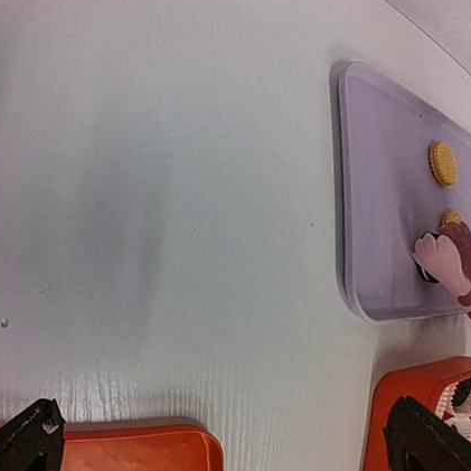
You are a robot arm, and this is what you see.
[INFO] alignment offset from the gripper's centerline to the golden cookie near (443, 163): right 23 centimetres, up 0 centimetres
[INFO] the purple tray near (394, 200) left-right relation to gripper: right
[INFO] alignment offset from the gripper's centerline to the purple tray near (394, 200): right 15 centimetres, down 2 centimetres
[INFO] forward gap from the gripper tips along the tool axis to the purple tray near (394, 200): 23 centimetres
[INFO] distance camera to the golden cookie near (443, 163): 35 centimetres
